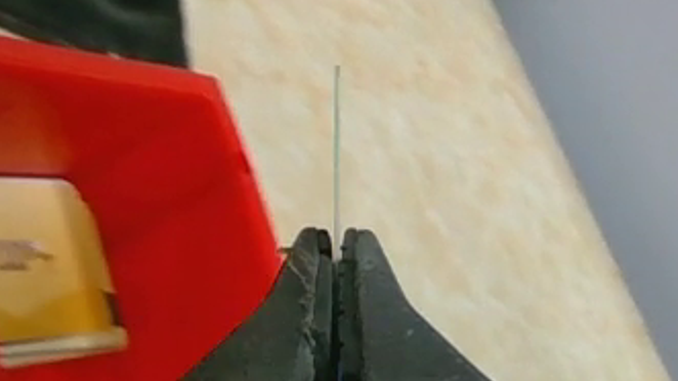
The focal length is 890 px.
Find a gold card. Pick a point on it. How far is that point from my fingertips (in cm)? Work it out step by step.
Where the fingertips would meet: at (338, 250), depth ≈ 14.9 cm
Gold card: at (25, 216), depth ≈ 28.7 cm
Forward = object depth − fingertip depth = 28.7 − 14.9 = 13.8 cm
Right of the fingertips ≈ -10.1 cm
Down from the fingertips ≈ 0.7 cm
Total distance = √(forward² + right² + down²) = √(13.8² + (-10.1)² + 0.7²) = 17.1 cm
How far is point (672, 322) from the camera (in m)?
0.813
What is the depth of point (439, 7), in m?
0.757
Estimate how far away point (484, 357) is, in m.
0.517
